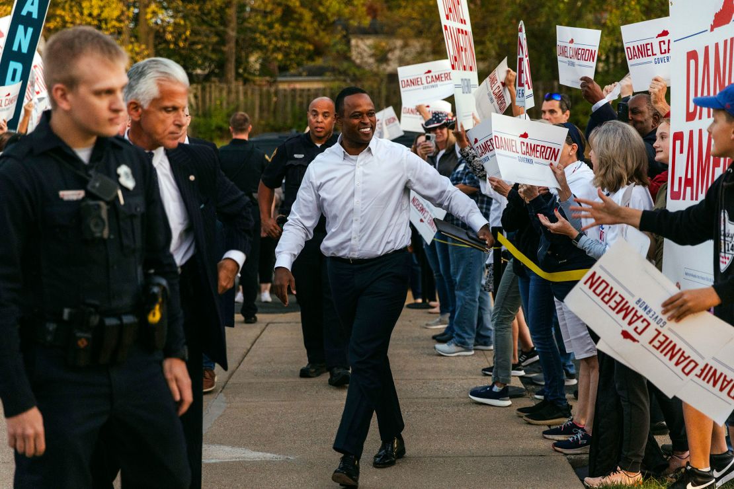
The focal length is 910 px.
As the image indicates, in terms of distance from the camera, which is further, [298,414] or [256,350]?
[256,350]

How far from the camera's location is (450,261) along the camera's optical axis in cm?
858

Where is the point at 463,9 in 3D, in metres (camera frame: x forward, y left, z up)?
(7.47, -0.79, 1.92)

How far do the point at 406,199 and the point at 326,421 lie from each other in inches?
71.8

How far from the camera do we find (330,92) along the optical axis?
31.4m

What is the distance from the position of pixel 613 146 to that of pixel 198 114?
2832 centimetres

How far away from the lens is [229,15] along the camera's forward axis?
32531mm

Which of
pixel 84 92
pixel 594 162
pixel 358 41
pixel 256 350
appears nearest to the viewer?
pixel 84 92

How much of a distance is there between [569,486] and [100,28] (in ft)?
85.8

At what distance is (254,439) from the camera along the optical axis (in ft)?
19.4

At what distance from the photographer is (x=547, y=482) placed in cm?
496

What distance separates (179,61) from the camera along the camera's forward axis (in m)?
37.5

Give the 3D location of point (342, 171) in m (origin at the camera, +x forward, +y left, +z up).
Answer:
(5.36, 0.14, 0.43)

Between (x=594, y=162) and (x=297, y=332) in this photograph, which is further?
(x=297, y=332)

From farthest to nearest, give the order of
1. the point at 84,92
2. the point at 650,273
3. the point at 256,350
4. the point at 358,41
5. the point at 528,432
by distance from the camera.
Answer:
1. the point at 358,41
2. the point at 256,350
3. the point at 528,432
4. the point at 650,273
5. the point at 84,92

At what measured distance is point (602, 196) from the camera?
4082 millimetres

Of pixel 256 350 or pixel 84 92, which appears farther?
pixel 256 350

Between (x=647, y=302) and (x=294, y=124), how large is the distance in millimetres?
28151

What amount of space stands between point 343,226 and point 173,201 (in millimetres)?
1696

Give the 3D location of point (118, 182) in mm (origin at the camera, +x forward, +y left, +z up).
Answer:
(3020, 823, 207)

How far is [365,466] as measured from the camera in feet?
17.5

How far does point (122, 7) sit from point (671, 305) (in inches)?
1035

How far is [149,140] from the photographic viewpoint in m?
3.65
